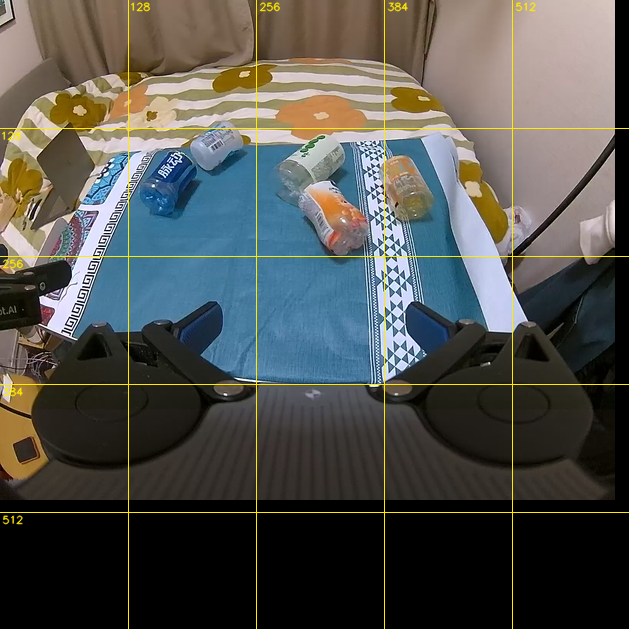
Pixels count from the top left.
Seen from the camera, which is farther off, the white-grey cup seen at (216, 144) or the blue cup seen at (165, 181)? the white-grey cup
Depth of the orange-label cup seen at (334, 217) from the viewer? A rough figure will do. ~330 mm
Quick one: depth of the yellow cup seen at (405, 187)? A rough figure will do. ~361 mm
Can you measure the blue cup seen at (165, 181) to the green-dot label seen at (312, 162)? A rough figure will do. ~214 mm
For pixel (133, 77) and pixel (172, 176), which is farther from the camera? pixel (133, 77)
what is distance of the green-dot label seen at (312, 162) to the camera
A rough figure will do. ~386 mm
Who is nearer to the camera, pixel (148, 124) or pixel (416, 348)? pixel (416, 348)
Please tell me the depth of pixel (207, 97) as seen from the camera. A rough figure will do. ~1003 mm
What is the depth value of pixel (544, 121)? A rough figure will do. ~563 mm
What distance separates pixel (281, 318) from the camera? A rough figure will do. ~315 mm
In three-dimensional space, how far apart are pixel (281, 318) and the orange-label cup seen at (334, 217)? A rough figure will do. ~131 mm
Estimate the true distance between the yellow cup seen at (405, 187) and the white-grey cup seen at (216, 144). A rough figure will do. ~297 mm
